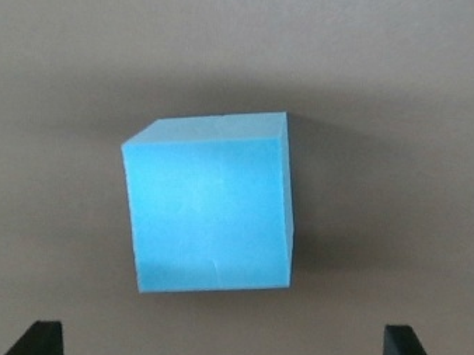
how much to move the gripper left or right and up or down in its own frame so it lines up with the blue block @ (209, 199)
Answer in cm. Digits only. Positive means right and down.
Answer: -0.8, -3.3
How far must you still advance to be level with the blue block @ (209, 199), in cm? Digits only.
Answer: 4.0
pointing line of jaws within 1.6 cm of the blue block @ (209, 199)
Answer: No.
